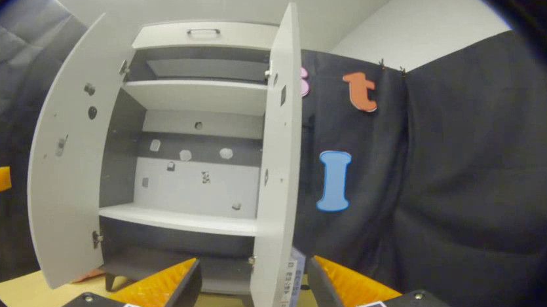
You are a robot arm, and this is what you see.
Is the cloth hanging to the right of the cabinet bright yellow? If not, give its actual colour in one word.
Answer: Black
If I'm looking through this camera, how far away is the spot at pixel (209,150)?
Answer: ~82.0 cm
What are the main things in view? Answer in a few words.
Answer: Open cabinet, dark cloth, letter cutouts, gripper fingers
How far away does the point at (291,283) sit from the point where this was shot?
Answer: ~48.3 cm
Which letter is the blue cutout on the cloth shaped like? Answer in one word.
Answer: I
How far is the point at (291,283) from the spot at pixel (377,129)?
Answer: ~97.0 cm
